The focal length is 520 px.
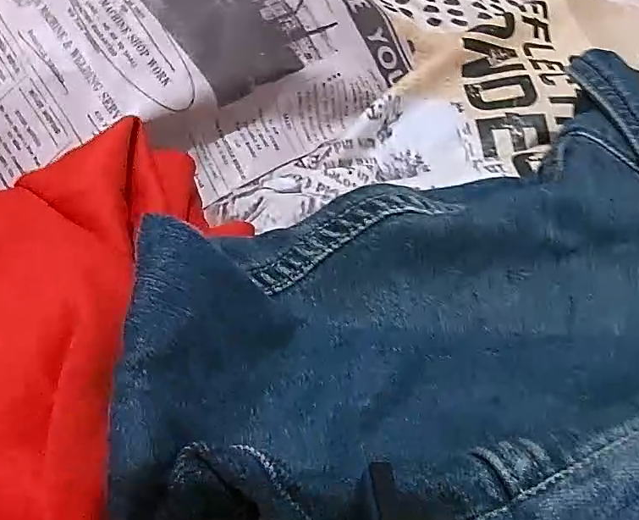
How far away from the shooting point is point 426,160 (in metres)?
0.259

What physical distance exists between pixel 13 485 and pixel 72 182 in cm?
9.4

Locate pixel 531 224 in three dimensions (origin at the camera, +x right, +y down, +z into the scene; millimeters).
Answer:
(67, -13, 157)

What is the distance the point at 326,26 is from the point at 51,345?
0.769 ft

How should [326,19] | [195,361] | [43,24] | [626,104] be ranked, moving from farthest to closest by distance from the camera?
[326,19] > [43,24] > [626,104] > [195,361]

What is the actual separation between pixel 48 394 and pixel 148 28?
0.620 ft

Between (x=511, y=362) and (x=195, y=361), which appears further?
(x=511, y=362)

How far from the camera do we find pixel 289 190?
21.9 cm

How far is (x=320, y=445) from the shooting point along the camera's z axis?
4.32 inches

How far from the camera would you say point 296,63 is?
0.265 metres

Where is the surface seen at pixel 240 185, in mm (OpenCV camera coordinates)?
(-37, -36, 244)

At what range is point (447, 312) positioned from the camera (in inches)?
5.51

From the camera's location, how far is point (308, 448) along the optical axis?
10.8cm

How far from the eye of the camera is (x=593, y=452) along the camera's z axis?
114 mm

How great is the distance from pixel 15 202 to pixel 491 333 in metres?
0.159

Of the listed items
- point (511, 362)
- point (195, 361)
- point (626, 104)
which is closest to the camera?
point (195, 361)

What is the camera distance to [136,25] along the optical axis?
0.768ft

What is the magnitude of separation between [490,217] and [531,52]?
0.647 feet

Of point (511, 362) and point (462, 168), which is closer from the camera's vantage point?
point (511, 362)

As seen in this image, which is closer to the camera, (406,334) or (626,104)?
(406,334)

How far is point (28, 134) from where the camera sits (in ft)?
0.699

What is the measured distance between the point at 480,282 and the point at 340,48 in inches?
7.55

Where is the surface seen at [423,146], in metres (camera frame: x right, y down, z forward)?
(0.054, -0.060, 0.264)
